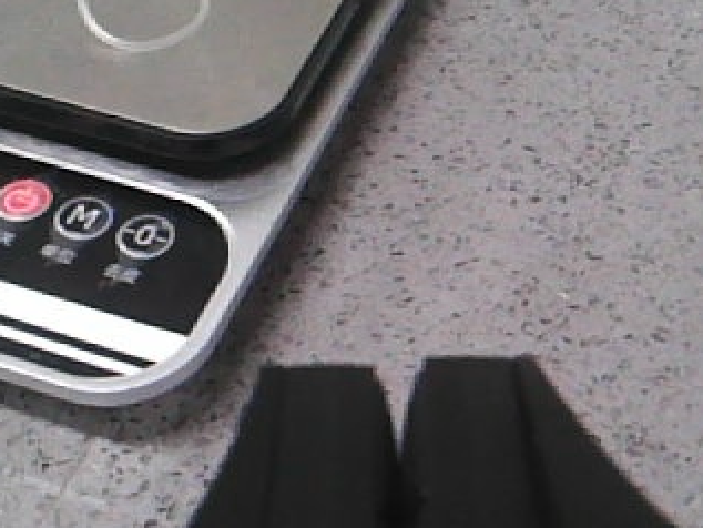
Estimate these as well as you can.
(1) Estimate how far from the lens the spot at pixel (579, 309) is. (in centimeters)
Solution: Approximately 25.3 centimeters.
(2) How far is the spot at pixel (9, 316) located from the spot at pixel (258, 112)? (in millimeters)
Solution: Approximately 67 millimeters.
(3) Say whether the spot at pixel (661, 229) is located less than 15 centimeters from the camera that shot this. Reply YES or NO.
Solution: NO.
